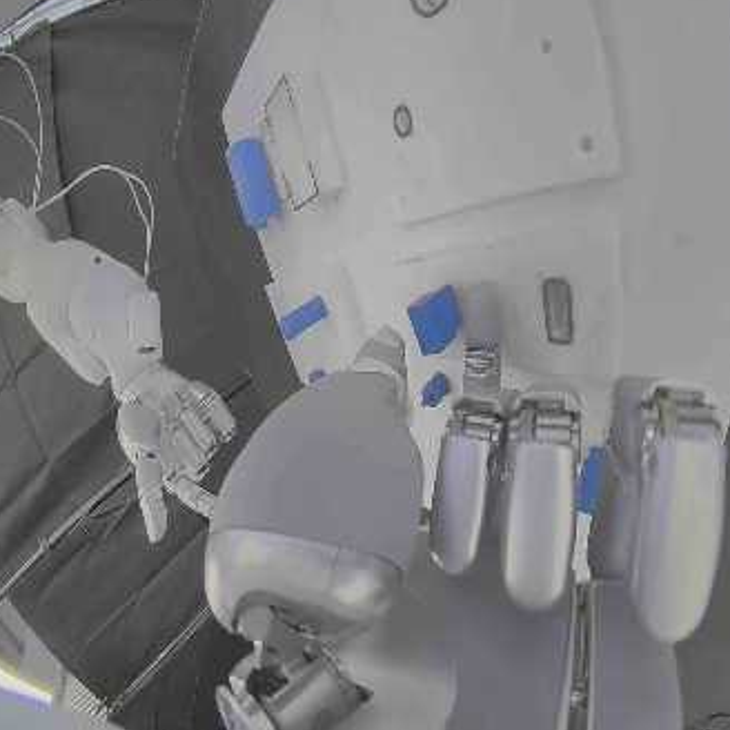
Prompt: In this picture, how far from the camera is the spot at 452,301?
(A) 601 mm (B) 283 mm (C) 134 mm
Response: C

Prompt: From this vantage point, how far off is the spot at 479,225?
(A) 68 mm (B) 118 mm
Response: B

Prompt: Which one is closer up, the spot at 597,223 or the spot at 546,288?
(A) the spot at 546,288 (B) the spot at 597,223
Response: B

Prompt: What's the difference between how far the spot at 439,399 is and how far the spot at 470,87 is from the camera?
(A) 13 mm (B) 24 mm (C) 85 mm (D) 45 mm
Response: C

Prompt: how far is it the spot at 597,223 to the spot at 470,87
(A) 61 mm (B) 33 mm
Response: A

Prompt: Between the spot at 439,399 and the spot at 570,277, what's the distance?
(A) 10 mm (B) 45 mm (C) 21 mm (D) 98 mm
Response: D

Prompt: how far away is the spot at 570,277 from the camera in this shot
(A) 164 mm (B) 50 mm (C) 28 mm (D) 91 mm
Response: D

